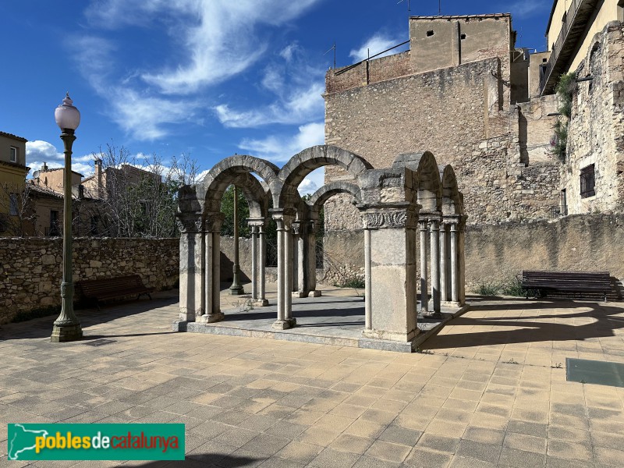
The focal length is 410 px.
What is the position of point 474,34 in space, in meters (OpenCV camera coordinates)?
(8.80, -10.78, 22.06)

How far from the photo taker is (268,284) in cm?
1719

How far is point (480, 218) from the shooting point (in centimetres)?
2056

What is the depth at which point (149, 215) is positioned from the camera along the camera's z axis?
76.0 ft

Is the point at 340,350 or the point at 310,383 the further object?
the point at 340,350

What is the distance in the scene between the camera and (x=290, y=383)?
16.5 ft

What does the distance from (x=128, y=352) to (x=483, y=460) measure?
560 cm

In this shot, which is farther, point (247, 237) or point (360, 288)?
point (247, 237)

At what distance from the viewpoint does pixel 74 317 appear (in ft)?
25.4

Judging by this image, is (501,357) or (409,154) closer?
(501,357)

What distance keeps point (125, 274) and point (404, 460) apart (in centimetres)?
1282

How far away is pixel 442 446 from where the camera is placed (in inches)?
134

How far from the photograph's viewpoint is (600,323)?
8.37 metres

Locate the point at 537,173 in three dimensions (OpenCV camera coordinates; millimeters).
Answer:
(10530, -2829, 19078)

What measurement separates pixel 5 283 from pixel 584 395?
38.0ft

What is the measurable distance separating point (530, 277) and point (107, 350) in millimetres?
11135

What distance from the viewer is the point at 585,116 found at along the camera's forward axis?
1517 cm

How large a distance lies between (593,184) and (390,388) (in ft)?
45.1

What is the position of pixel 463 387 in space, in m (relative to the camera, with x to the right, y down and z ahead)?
(1.79, 1.81, 4.82)

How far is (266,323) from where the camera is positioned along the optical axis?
8391 millimetres

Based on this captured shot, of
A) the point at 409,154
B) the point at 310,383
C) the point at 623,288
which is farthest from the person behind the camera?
the point at 623,288

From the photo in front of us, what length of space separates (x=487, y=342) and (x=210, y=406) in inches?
189

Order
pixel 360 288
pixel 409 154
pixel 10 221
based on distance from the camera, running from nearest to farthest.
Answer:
pixel 409 154 → pixel 360 288 → pixel 10 221
